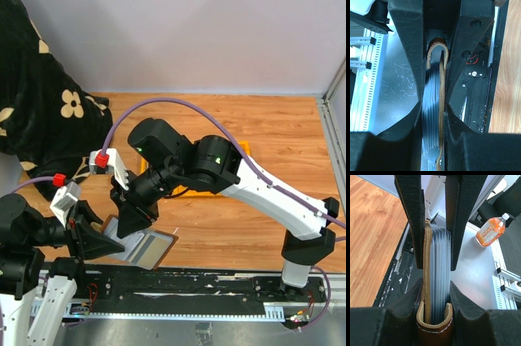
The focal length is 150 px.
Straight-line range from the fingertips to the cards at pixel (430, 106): 2.6 cm.
